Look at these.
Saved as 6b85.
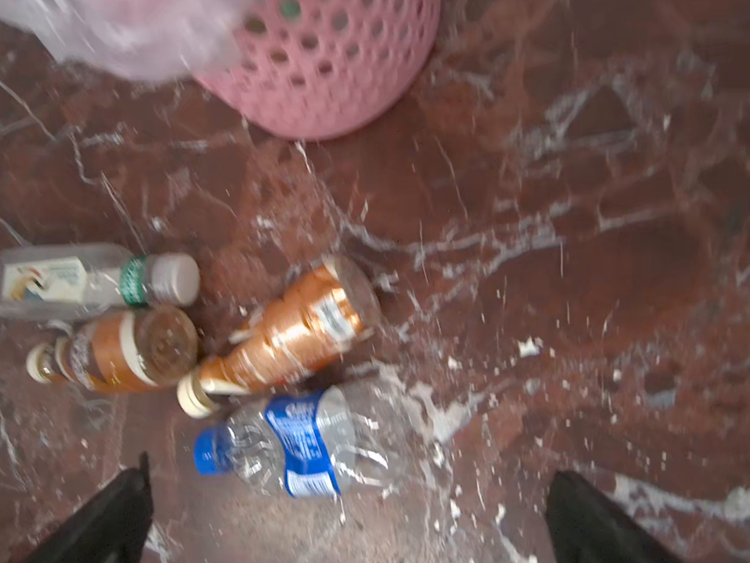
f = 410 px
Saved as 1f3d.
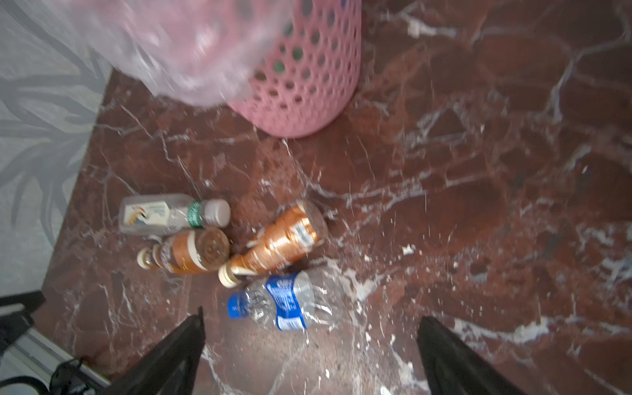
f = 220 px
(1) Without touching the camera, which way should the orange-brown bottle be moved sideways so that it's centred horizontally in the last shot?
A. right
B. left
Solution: A.
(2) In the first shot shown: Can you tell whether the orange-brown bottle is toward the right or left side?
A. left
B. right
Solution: A.
